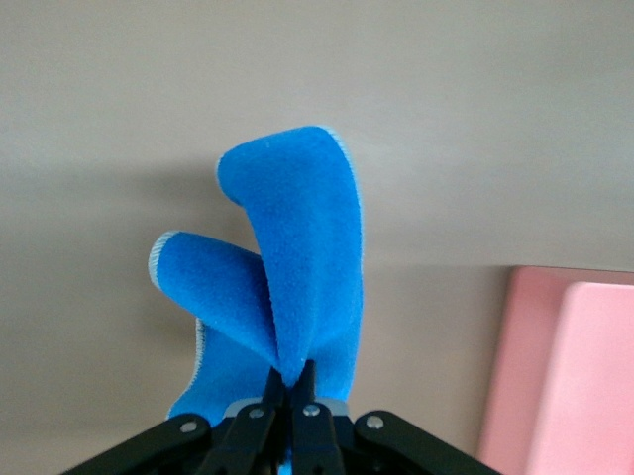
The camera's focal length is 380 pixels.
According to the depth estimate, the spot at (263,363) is 16.9 centimetres from the camera.
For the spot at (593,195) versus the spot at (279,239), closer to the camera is the spot at (279,239).
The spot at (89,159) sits 38.6 centimetres from the camera.
